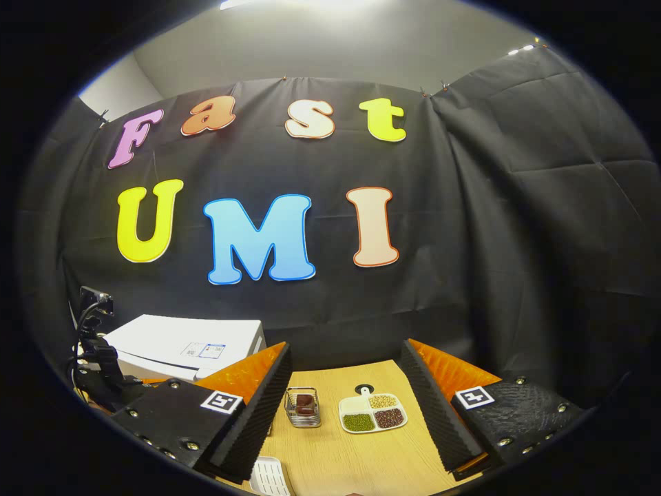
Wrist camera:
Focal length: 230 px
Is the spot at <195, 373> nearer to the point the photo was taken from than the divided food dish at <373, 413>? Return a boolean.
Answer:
True
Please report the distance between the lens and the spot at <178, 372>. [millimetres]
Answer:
255 millimetres.
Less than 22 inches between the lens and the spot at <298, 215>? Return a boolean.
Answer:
False
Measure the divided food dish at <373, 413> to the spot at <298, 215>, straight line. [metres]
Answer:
0.675 metres.
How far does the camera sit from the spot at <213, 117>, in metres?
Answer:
0.605 metres.
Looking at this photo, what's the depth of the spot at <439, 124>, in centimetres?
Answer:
72.5 centimetres.
